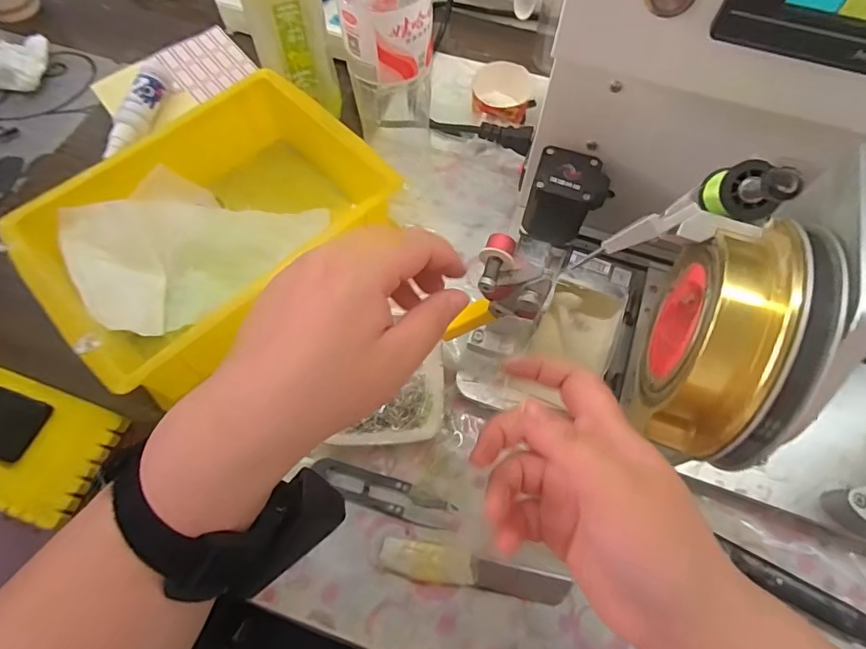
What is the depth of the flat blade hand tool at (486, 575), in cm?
32.7
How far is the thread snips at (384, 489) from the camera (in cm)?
35.1
